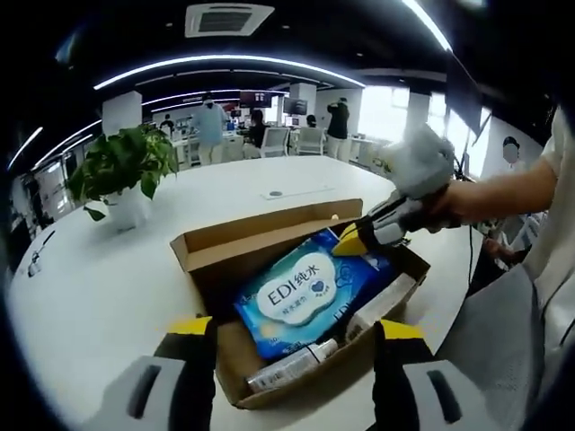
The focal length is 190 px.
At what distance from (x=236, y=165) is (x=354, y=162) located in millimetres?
4254

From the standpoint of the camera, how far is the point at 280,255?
0.845ft

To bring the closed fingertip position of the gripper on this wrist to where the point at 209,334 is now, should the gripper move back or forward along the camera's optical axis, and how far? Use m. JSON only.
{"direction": "back", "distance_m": 0.037}

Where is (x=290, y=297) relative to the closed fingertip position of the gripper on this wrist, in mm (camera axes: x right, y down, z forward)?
(-4, 22, 86)

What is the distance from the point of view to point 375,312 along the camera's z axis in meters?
0.190

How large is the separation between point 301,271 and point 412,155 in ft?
0.620

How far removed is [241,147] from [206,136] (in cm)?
65.5

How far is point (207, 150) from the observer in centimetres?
235.1

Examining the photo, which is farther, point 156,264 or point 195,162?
point 195,162

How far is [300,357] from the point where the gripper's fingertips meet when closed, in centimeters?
9.7

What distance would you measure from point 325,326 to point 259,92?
351.5 cm

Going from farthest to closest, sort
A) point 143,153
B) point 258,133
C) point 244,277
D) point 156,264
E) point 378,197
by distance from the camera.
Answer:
point 258,133 > point 378,197 > point 143,153 > point 156,264 > point 244,277

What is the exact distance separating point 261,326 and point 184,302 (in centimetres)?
15.2

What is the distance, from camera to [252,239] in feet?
1.146

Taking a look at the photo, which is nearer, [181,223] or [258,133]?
[181,223]

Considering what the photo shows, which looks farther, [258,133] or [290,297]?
[258,133]

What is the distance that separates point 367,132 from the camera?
4322 mm

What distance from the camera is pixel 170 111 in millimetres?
4153

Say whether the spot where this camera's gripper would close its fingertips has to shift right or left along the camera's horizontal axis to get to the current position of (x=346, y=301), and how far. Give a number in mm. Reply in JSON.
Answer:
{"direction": "right", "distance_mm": 59}

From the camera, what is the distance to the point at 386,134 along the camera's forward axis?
3.940 meters

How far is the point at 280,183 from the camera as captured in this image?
27.96 inches

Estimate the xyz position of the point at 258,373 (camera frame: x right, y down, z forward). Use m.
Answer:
(-0.040, 0.143, 0.155)

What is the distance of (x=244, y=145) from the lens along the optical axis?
266.1cm

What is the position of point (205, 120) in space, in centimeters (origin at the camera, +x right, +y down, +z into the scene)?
(-124.8, -156.0, 202.7)

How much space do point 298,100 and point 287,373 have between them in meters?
4.046

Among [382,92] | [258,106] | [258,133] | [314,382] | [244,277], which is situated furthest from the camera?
[382,92]

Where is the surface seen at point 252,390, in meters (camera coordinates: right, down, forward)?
(-0.045, 0.157, 0.139)
